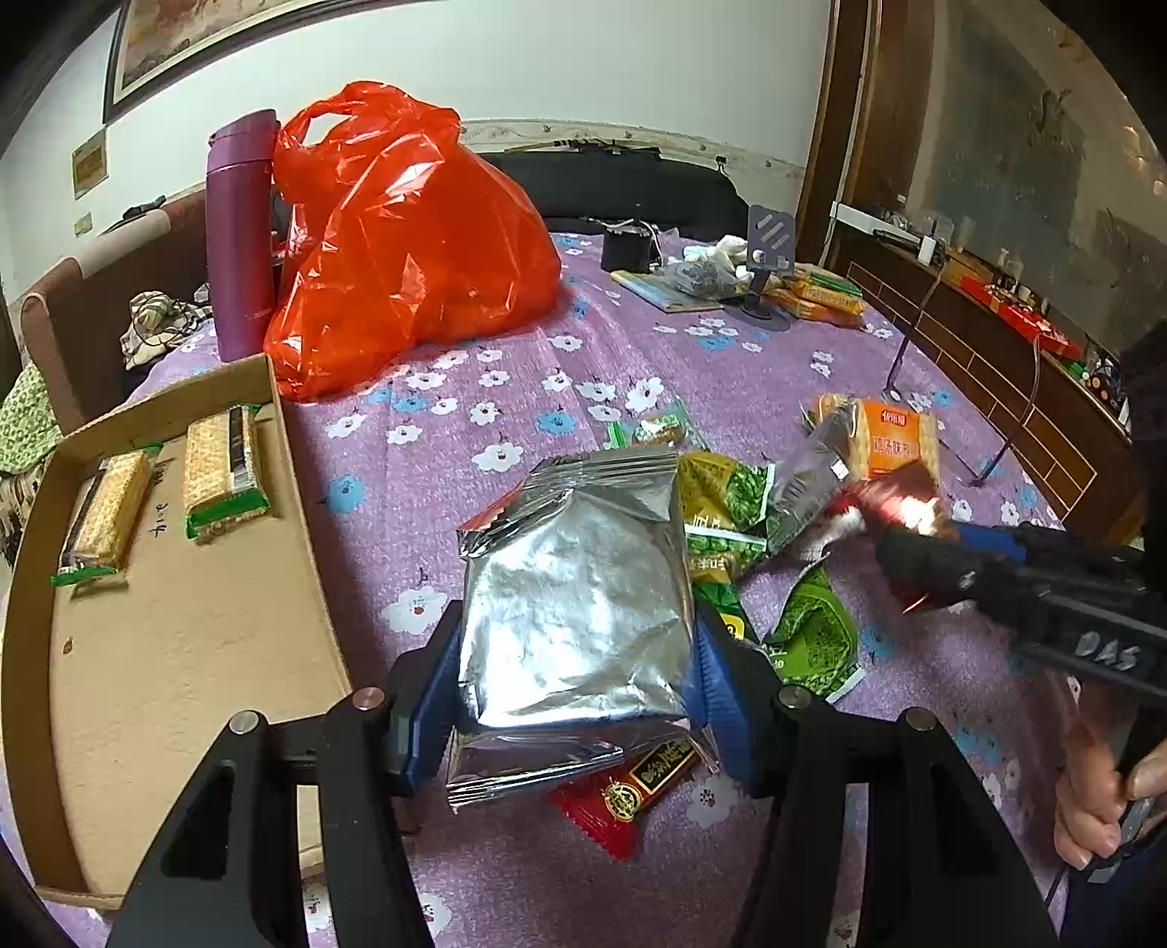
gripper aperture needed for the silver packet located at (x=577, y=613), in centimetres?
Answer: 5.4
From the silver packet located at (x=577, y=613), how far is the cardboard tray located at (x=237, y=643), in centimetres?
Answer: 15.3
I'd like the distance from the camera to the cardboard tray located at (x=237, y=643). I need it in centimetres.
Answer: 14.0
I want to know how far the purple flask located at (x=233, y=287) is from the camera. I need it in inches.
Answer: 10.3
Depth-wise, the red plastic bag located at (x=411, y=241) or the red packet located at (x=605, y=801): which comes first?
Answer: red packet
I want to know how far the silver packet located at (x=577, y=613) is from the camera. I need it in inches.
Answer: 4.0
